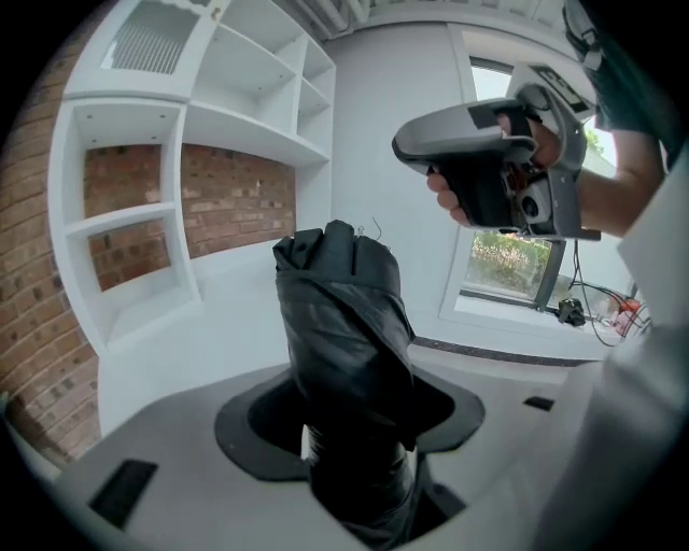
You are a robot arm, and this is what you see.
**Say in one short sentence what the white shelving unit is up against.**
The white shelving unit is against a brick wall.

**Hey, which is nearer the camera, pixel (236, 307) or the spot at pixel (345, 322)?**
the spot at pixel (345, 322)

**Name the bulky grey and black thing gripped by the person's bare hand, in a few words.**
a handheld gripper device

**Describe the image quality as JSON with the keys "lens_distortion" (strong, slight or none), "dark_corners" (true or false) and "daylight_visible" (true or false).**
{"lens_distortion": "strong", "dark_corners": true, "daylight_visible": true}

